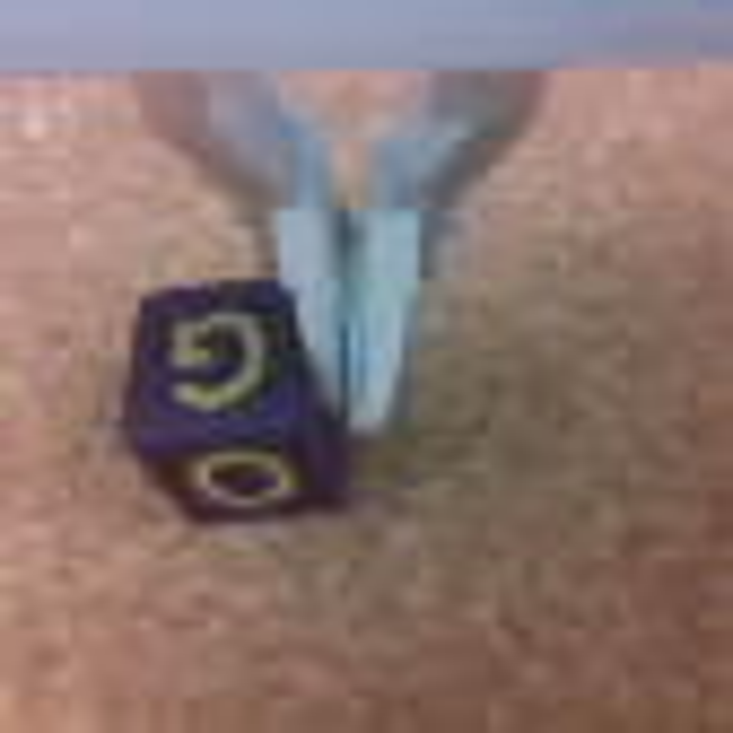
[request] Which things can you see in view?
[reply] I can see a dark purple cube with yellow symbols and the fingers of my own gripper.
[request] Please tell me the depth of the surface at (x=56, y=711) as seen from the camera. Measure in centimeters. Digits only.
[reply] 17.2
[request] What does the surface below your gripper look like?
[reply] It is a speckled, brownish surface that looks like cork.
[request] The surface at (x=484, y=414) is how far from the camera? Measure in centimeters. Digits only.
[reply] 20.1
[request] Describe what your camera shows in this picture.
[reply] My gripper's two grey fingers are close together beside a dark purple cube with yellow markings, which sits on a speckled brown surface.
